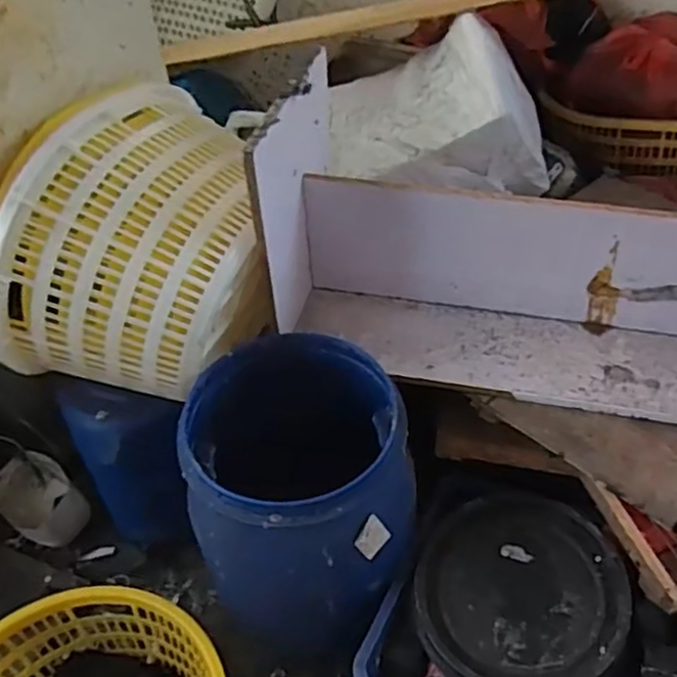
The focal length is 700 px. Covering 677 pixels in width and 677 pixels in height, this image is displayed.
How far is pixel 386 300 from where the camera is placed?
1.371 meters

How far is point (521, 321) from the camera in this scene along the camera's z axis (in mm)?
1322

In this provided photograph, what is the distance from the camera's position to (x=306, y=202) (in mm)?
1274

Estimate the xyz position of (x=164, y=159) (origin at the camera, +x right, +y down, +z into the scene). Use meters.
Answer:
(-0.275, -0.284, 1.150)

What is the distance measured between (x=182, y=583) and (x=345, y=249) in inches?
31.36

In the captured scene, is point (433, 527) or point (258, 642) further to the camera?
point (258, 642)

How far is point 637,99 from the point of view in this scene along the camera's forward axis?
5.619ft

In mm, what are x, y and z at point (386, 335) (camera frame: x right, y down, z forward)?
(89, -4, 1297)

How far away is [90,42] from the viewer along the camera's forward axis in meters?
1.204

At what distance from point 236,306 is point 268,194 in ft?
0.760

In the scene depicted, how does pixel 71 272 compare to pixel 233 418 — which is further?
pixel 233 418

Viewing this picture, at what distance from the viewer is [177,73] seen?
6.033 feet

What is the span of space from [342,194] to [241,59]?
833mm

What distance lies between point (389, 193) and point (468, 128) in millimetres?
245

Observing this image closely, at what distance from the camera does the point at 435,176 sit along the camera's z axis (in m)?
1.453

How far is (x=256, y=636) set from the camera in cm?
141.4

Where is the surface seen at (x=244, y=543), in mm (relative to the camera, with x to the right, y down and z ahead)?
(-136, 301, 1023)

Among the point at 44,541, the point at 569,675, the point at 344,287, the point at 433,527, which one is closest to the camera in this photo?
the point at 569,675

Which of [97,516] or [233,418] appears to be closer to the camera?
[233,418]

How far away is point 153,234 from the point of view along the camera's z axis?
3.519ft

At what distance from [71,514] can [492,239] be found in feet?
3.481

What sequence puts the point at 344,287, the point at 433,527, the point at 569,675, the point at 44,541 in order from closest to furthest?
the point at 569,675 < the point at 433,527 < the point at 344,287 < the point at 44,541

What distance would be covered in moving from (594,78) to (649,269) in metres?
0.784
